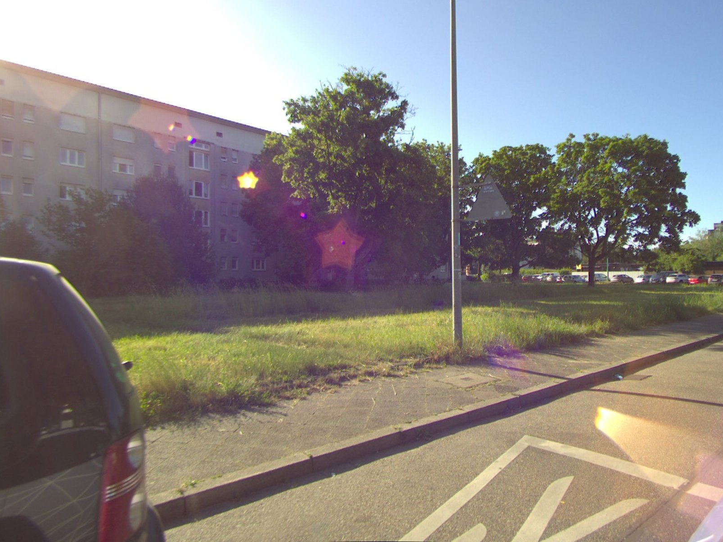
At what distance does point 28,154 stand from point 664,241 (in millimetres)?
50012

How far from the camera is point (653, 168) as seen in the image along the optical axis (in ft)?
110

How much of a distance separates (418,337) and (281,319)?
16.8ft

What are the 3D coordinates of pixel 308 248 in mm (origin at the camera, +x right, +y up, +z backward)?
(-4176, 1709, -35488)

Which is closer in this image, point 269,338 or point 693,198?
point 269,338

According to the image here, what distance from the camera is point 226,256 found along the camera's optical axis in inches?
1801

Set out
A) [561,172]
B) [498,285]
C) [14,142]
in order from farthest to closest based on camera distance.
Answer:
1. [561,172]
2. [14,142]
3. [498,285]

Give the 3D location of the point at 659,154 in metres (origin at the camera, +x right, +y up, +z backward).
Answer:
(24.35, 9.14, -35.44)

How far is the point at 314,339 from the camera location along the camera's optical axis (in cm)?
866

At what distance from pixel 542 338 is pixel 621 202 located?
34.6 m

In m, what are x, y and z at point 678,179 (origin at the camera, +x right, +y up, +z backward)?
(25.25, 7.02, -34.43)

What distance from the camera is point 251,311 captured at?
547 inches

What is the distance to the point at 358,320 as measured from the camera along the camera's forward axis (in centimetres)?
1142

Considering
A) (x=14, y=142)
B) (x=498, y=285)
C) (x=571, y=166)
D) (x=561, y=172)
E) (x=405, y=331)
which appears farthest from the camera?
(x=561, y=172)

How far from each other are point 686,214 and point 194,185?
1785 inches

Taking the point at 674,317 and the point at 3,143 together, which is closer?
the point at 674,317

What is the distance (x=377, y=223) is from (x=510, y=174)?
29.3 metres

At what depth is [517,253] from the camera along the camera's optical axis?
172 ft

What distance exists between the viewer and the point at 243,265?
46972mm

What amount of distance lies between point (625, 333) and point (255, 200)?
31679 mm

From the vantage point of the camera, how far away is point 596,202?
43839 millimetres

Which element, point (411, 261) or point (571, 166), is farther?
point (571, 166)

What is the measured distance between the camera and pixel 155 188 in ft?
93.8
